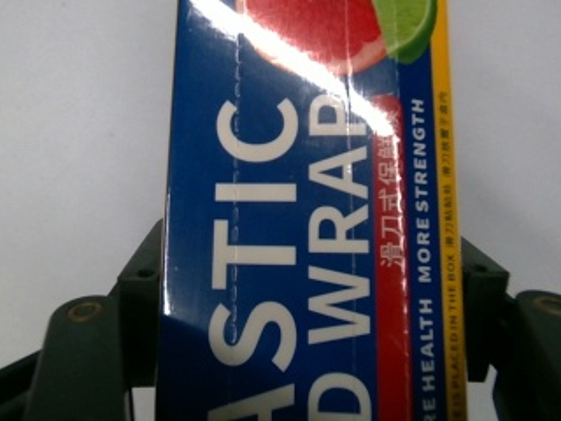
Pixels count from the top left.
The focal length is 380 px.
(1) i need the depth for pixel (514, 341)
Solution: 64 millimetres.
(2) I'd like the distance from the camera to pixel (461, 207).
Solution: 129 millimetres.
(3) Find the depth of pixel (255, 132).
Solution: 58 millimetres.
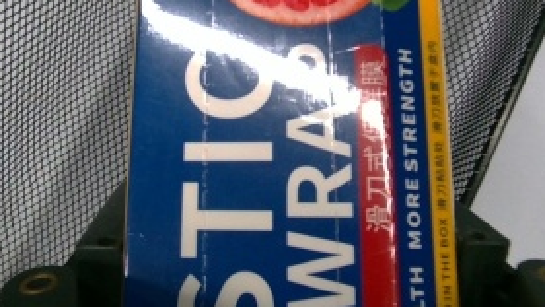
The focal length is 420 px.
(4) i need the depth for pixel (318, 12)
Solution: 65 millimetres.
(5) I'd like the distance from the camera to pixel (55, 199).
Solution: 209 millimetres.
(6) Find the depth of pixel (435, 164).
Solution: 61 millimetres.
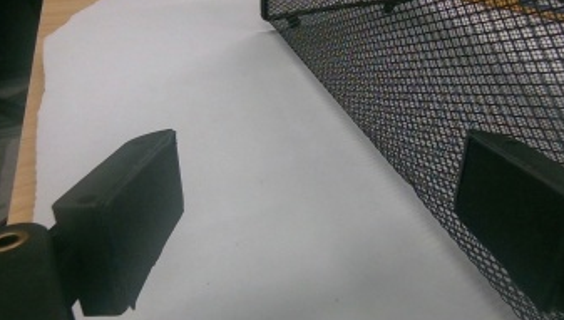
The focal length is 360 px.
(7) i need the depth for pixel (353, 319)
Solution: 151 millimetres.
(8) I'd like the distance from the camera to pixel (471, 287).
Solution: 162 millimetres.
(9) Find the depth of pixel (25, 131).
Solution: 242 millimetres.
